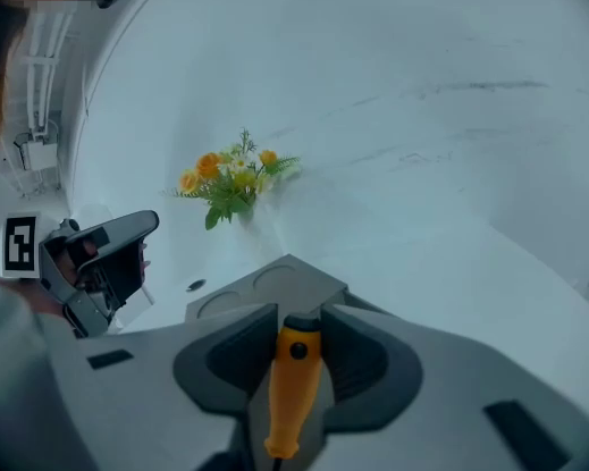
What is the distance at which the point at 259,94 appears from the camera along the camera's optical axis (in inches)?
11.06

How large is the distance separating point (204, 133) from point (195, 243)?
33.9 cm

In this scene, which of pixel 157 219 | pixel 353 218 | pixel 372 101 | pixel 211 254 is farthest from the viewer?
pixel 211 254

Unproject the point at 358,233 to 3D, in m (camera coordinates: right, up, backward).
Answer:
(0.137, 0.004, -0.357)

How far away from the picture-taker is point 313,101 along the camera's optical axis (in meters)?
0.26

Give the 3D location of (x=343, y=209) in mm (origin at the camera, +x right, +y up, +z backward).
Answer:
(102, 54, -345)

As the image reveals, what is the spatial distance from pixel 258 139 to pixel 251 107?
7.0cm

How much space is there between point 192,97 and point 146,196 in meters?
0.38

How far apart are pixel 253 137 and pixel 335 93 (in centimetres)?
18.8

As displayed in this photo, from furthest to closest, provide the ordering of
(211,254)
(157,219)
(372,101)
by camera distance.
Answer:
1. (211,254)
2. (372,101)
3. (157,219)

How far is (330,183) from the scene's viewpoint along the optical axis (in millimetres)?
329

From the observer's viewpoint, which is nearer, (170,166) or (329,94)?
(329,94)

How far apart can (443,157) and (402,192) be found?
0.10 meters

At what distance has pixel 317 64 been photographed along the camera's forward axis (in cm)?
22.7

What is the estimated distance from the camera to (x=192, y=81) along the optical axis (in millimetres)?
292

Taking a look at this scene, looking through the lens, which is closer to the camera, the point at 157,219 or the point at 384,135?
the point at 157,219

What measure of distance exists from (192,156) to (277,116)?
0.826 feet

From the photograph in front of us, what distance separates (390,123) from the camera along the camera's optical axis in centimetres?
24.3

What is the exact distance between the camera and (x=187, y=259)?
578 millimetres

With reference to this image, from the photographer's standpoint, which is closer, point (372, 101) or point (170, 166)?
point (372, 101)

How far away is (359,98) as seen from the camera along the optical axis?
0.785 feet

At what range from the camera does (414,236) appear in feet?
1.04

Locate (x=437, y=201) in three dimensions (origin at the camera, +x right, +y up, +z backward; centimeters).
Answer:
(28.3, 6.3, -27.4)
